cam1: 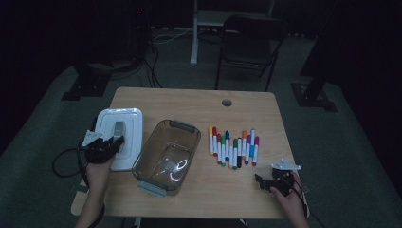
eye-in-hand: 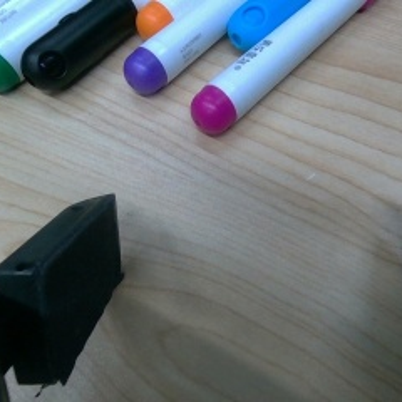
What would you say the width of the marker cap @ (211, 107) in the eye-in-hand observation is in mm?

14

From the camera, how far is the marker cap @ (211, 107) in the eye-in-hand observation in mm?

114

